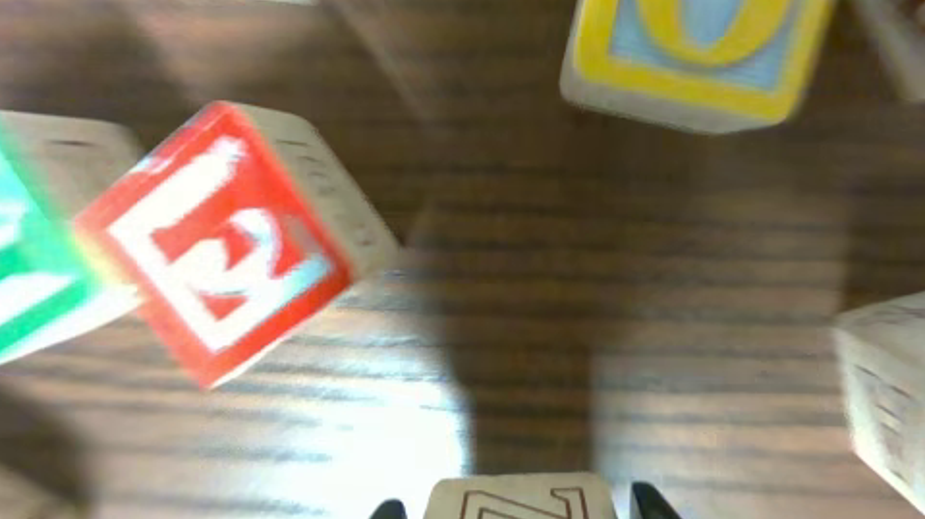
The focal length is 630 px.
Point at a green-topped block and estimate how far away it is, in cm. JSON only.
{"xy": [2, 286], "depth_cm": 9.0}
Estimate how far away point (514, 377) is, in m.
0.12
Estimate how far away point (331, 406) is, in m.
0.12
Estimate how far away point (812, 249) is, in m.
0.12
